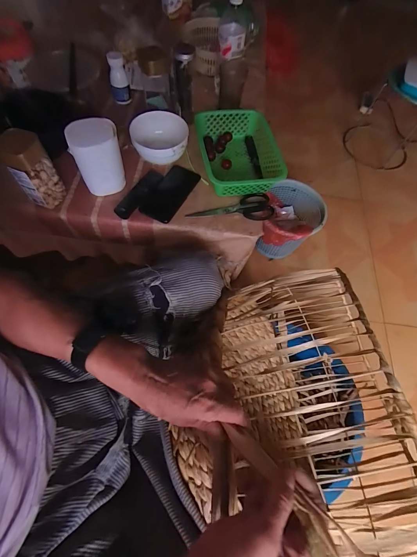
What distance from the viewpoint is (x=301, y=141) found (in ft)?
4.528

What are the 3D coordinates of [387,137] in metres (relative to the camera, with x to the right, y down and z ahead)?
(0.862, -0.679, 1.307)

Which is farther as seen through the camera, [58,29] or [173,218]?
[58,29]

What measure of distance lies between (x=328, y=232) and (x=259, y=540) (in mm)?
1052

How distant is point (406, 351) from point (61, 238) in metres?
1.152

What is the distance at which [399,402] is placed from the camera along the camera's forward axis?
30.4 centimetres

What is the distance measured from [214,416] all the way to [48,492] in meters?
0.213

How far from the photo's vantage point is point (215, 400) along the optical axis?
0.331 m

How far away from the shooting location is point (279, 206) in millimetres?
1030

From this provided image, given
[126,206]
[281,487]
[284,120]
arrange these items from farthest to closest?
1. [284,120]
2. [126,206]
3. [281,487]

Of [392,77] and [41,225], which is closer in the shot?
[41,225]

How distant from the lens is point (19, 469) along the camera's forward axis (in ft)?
0.938

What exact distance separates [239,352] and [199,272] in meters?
0.425

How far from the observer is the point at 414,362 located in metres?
0.934

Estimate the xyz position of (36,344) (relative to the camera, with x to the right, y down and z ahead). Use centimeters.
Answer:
(-21.9, 8.4, 34.6)

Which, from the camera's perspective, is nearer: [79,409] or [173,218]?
[79,409]

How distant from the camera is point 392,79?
3.574 ft

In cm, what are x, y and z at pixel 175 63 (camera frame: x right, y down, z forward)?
(-7.6, -50.3, 63.3)

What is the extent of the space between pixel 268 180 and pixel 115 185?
334 mm

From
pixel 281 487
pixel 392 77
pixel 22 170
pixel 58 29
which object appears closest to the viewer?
pixel 281 487

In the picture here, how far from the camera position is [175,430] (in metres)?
0.420

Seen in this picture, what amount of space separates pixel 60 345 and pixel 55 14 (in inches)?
42.24

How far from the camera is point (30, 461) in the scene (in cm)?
30.1
